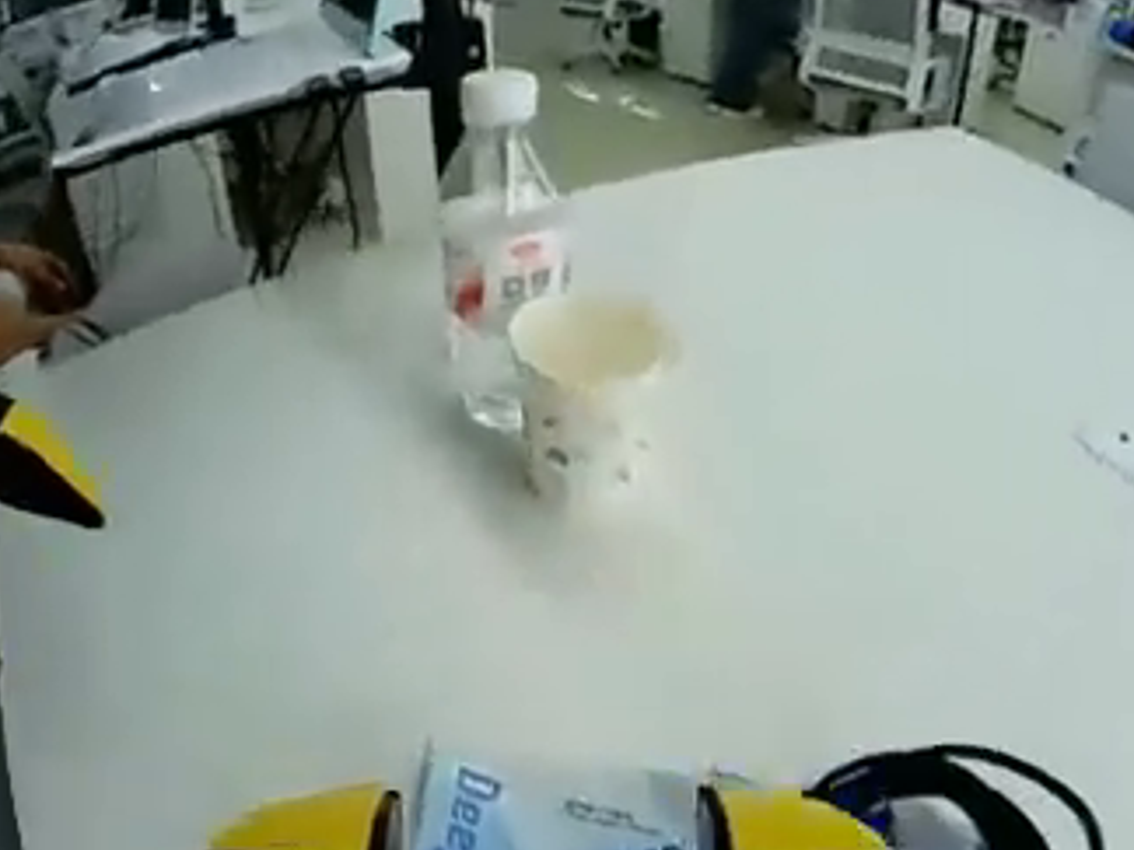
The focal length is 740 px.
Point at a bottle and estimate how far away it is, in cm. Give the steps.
Position in the image: (505, 253)
Opposite edges: (442, 251), (565, 251)
Apparent span = 565 - 442 = 123 px
Real span ~ 5.4 cm
Distance = focal length * real span / apparent span = 740 * 5.4 / 123 = 32.5 cm
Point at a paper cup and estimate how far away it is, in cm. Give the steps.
Position in the image: (589, 351)
Opposite edges: (591, 295), (591, 494)
Apparent span = 494 - 295 = 199 px
Real span ~ 9.0 cm
Distance = focal length * real span / apparent span = 740 * 9.0 / 199 = 33.5 cm
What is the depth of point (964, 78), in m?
2.76
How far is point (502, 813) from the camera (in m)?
0.22
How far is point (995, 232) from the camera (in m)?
0.59
